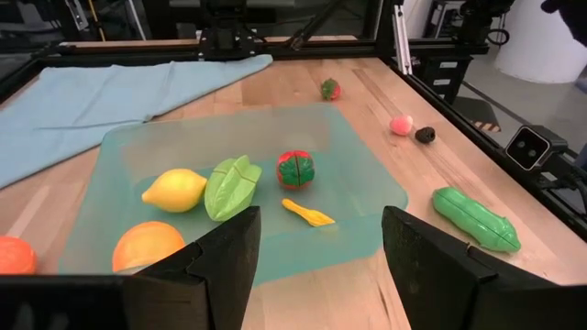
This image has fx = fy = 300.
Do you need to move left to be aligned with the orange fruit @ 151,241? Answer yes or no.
Yes.

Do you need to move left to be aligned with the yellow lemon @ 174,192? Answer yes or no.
Yes.

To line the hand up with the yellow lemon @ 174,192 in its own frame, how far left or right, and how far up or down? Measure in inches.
Left: 5.0 inches; down: 2.6 inches.

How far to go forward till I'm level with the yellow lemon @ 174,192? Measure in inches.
6.5 inches.

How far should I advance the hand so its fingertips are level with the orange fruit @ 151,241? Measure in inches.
3.5 inches.

